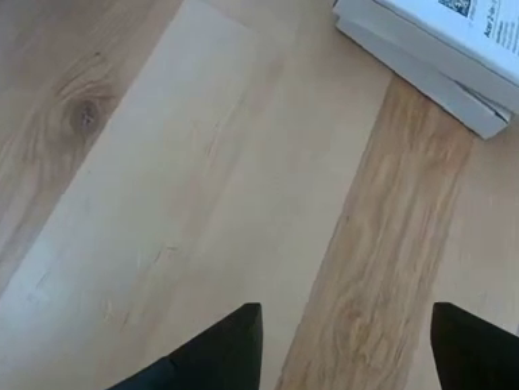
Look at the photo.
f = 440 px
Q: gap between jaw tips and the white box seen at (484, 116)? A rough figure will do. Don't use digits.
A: twelve centimetres
